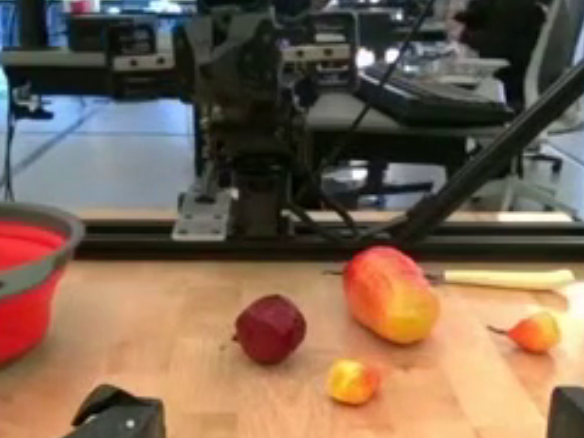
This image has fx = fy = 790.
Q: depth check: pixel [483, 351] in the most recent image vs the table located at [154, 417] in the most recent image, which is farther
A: Between pixel [483, 351] in the most recent image and the table located at [154, 417] in the most recent image, the greater distance from the camera belongs to pixel [483, 351] in the most recent image.
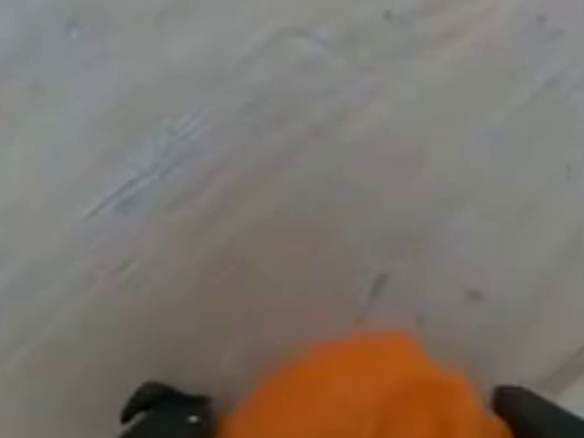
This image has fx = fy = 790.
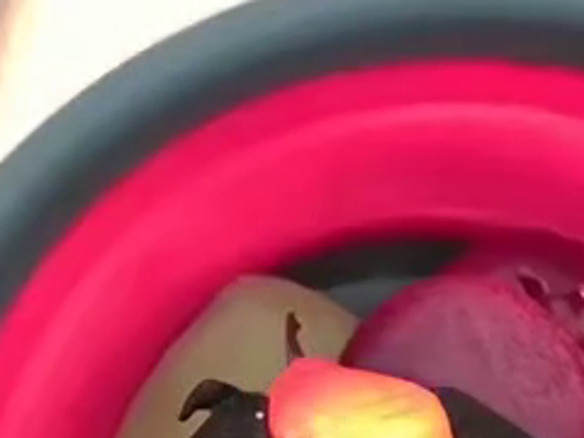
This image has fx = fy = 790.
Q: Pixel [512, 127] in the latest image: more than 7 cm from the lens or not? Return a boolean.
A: true
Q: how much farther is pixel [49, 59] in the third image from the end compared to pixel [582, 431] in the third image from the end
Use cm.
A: Taking pixel [582, 431] in the third image from the end as the reference, pixel [49, 59] in the third image from the end is farther away by 114.1 cm.
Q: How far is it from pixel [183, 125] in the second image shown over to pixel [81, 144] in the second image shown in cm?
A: The distance separating pixel [183, 125] in the second image shown and pixel [81, 144] in the second image shown is roughly 1.4 cm.
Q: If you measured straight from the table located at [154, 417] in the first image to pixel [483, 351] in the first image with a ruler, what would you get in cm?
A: distance from the table located at [154, 417] in the first image to pixel [483, 351] in the first image is roughly 49.8 cm
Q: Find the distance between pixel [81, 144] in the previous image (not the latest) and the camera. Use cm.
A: From the lens, pixel [81, 144] in the previous image (not the latest) is about 10.4 cm away.
